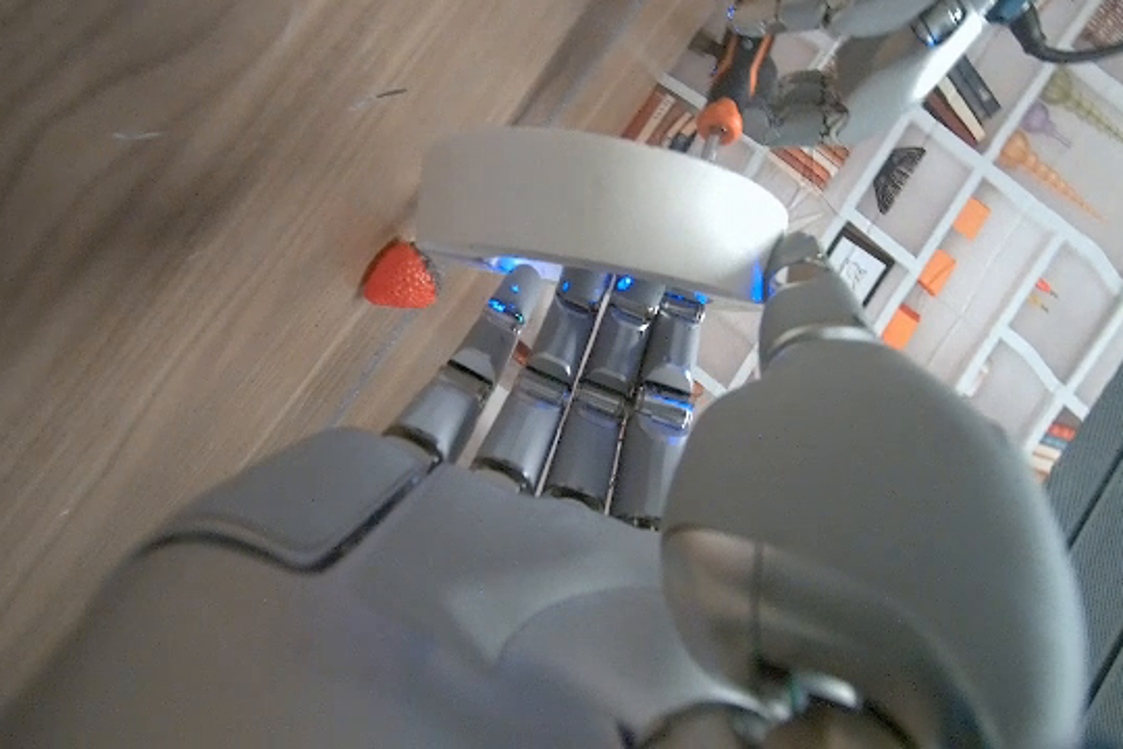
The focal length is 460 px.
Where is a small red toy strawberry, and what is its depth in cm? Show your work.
Position in the image: (402, 273)
Opposite edges: (364, 273), (435, 273)
Span in the image = 435 - 364 = 71 px
Actual span: about 4.6 cm
Depth = focal length * actual span / span in the image = 460 * 4.6 / 71 = 29.8 cm
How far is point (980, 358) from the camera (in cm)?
72.8
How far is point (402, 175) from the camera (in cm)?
27.7
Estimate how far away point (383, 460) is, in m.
0.074
